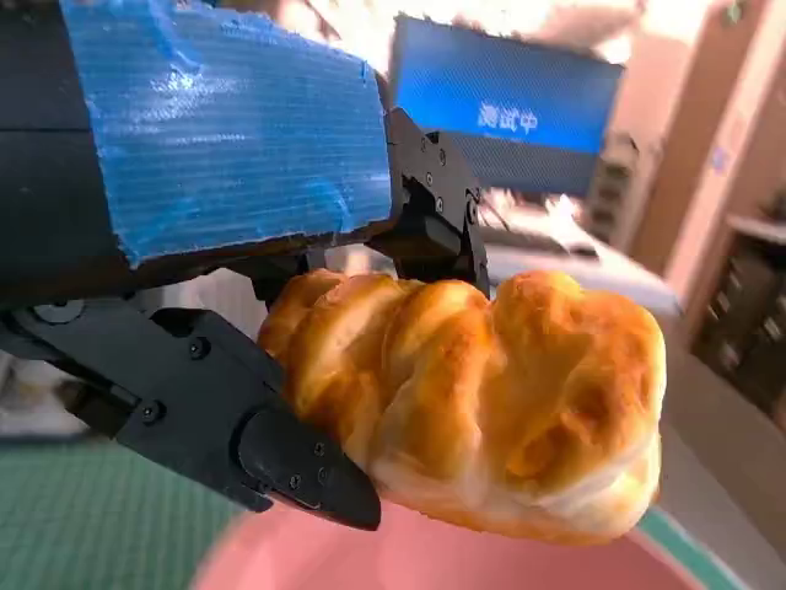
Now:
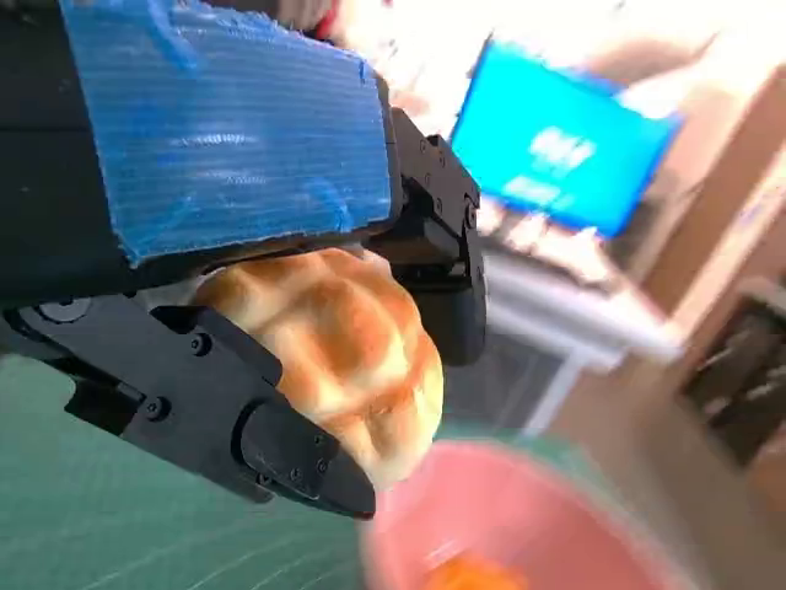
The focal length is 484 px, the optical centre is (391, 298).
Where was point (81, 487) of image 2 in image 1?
out of view
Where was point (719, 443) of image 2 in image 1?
[745, 388]
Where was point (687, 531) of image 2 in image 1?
[735, 488]
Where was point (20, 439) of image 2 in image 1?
out of view
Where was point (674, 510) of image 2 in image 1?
[717, 469]
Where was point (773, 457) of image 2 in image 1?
out of view
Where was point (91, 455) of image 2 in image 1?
out of view
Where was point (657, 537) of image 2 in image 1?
[705, 502]
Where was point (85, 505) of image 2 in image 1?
out of view
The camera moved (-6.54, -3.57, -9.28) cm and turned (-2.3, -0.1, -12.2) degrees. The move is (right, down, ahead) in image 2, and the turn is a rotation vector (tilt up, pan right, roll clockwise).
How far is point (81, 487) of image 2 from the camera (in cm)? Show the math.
Same point in image 1: out of view, so can't triangulate
Depth ≈ 29.6 cm
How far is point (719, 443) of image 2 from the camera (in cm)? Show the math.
Same point in image 1: (745, 388)
Lens distortion: small
Corrected for the turn = (745, 388) rotated by (2.3, 0.1, 12.2) degrees = (718, 440)
Parallax in y = 440 − 443 = -3 px, too small to triangulate
Depth ≈ 260.2 cm
